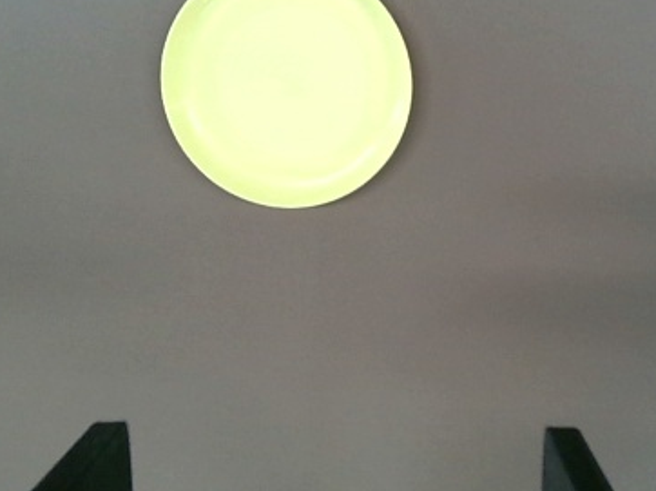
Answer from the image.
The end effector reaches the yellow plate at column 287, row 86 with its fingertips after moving 2.5 in to the left, 3.7 in up and 15.0 in forward.
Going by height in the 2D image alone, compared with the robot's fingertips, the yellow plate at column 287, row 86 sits higher.
